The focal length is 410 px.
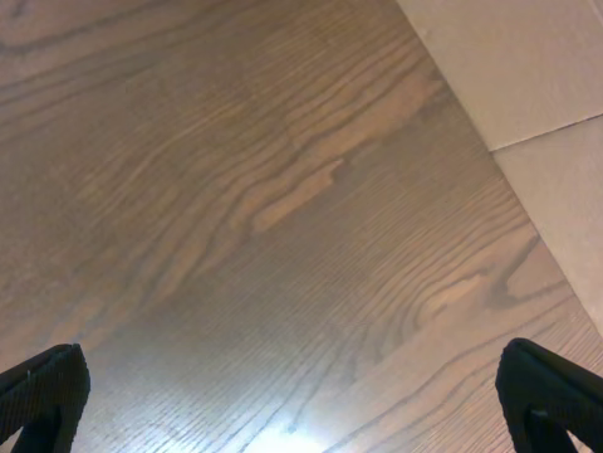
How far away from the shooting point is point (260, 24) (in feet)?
1.365

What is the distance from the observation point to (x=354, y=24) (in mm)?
443

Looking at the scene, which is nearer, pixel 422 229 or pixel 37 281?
pixel 37 281

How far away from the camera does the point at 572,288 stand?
495 mm

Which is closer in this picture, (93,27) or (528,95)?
(93,27)

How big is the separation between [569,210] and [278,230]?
1.138 ft

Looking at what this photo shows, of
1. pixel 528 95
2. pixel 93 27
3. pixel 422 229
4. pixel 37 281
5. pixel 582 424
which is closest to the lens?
pixel 582 424

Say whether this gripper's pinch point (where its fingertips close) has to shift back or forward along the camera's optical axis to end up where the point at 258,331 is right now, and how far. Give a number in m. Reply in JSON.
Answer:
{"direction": "forward", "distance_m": 0.303}

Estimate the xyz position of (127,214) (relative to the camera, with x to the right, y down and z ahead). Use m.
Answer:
(-0.163, -0.011, 0.373)

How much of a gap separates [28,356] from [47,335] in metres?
0.023

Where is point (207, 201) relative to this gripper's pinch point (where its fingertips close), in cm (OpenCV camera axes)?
(-8.7, -5.8, 29.8)

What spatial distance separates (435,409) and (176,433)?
267 mm

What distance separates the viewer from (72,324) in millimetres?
356

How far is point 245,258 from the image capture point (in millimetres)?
399

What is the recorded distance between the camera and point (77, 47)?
0.370 m

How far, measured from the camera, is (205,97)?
0.398m

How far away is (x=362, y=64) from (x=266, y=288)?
25.9cm

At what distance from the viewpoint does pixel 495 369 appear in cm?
46.2

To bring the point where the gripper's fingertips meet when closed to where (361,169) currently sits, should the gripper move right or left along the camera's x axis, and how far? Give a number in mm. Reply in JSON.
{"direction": "right", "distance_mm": 67}

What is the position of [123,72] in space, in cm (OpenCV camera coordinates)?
(-17.0, -14.7, 38.0)

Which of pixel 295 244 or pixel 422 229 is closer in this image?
pixel 295 244

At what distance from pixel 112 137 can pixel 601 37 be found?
23.09 inches

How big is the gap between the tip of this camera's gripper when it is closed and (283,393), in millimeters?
332

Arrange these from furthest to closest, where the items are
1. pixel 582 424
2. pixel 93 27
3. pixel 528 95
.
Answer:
1. pixel 528 95
2. pixel 93 27
3. pixel 582 424

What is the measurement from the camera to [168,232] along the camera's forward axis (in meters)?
0.382

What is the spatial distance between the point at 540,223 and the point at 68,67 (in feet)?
1.737

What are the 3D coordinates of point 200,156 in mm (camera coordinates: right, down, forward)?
(-99, -68, 393)
